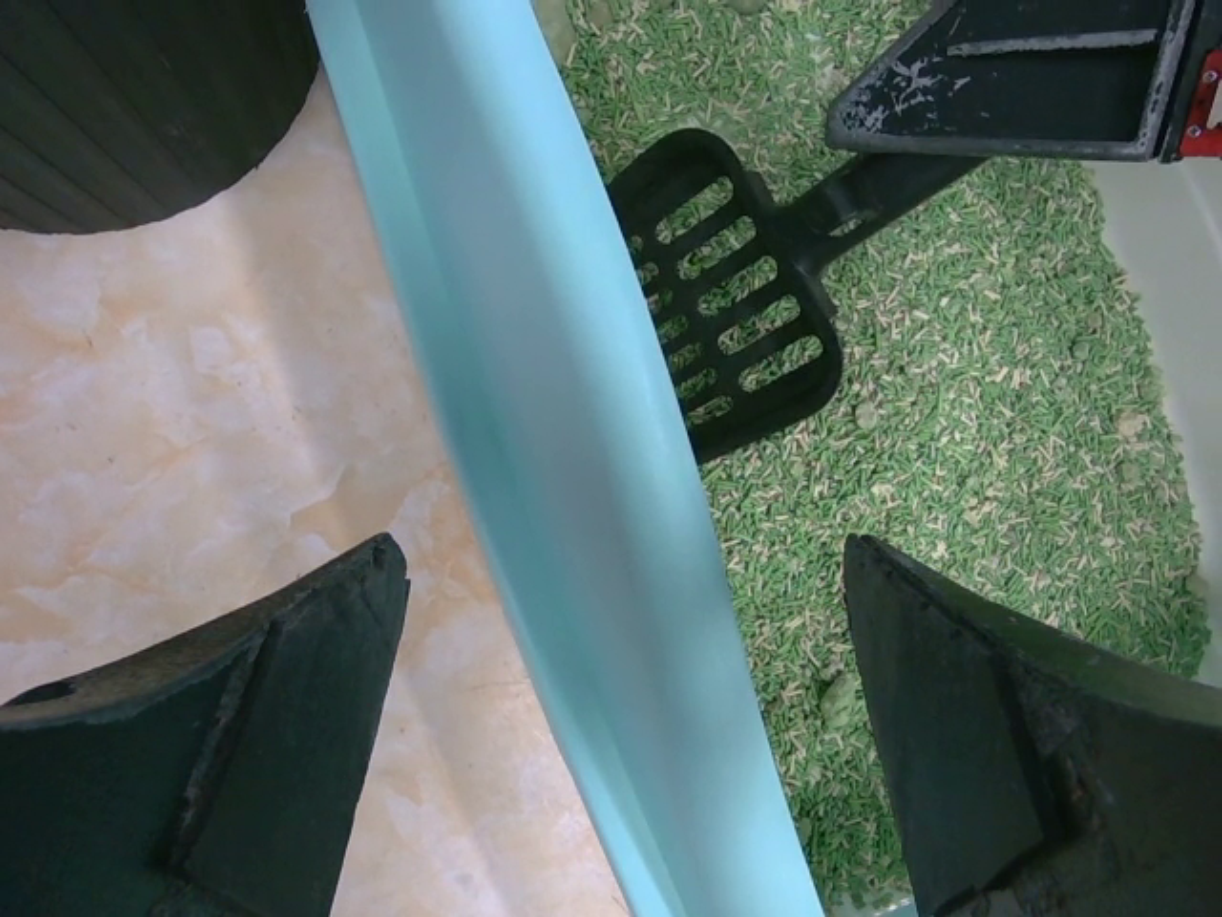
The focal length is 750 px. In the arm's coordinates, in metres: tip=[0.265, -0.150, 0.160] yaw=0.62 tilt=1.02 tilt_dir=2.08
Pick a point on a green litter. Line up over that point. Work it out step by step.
Green litter: pixel (995, 438)
Where the gripper would land: (623, 555)
Gap right in the image ≈ 0.180 m
Gap up in the image ≈ 0.051 m
Image right, in the arm's axes = (cos(yaw), sin(yaw)) = (cos(0.62), sin(0.62)) = (0.814, 0.581)
Image up, in the arm's axes = (-sin(yaw), cos(yaw)) = (-0.581, 0.814)
Move = gap right × image right + gap up × image up = 0.180 × (0.814, 0.581) + 0.051 × (-0.581, 0.814) = (0.117, 0.146) m
Target = tip + move = (0.265, -0.150) + (0.117, 0.146) = (0.382, -0.004) m
Distance to move = √(0.117² + 0.146²) = 0.187 m
Lined up already (within 0.02 m)? 0.187 ≥ 0.02, so no
